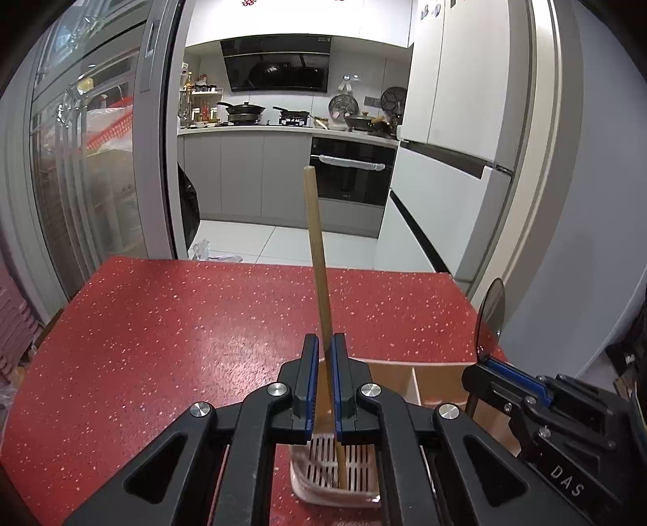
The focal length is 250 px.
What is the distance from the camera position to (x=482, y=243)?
0.468 meters

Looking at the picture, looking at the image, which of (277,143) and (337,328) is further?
(277,143)

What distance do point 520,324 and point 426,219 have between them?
0.439 m

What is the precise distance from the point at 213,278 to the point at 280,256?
1.187 m

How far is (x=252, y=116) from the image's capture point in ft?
5.256

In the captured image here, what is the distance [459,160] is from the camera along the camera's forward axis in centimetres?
51.6

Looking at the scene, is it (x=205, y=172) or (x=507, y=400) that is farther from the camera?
(x=205, y=172)

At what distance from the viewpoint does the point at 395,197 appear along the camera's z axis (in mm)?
1134

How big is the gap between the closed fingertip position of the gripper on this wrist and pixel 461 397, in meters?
0.114

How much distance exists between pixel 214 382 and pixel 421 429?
243 millimetres

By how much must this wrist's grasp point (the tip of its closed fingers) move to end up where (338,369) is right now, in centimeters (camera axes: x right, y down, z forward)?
(0.5, 0.2, -3.7)

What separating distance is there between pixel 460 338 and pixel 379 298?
14.8 cm

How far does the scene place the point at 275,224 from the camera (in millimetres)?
1931

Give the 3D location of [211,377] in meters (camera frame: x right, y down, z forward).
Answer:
(-0.128, 0.113, 0.242)

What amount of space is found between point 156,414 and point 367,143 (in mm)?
1799

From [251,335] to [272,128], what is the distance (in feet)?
5.423

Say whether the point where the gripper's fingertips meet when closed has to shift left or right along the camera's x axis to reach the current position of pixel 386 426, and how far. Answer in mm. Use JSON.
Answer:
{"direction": "right", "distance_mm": 18}

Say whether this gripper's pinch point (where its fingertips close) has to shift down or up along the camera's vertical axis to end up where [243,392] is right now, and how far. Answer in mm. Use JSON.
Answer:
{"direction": "down", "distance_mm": 89}

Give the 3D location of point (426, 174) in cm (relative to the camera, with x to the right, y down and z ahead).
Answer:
(33.9, -34.6, 74.8)

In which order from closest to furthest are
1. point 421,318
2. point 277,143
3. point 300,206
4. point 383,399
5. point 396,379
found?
point 383,399, point 396,379, point 421,318, point 277,143, point 300,206

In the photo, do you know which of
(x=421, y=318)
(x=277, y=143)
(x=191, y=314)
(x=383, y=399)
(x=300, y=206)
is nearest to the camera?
(x=383, y=399)

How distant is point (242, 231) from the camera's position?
1.808 metres

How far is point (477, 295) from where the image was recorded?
429 mm

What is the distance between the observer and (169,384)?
0.722ft

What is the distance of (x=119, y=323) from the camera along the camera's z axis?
0.888 feet

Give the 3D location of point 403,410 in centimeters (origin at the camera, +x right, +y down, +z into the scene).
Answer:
(2.4, 4.2, 6.8)

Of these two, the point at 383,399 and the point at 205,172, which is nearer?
the point at 383,399
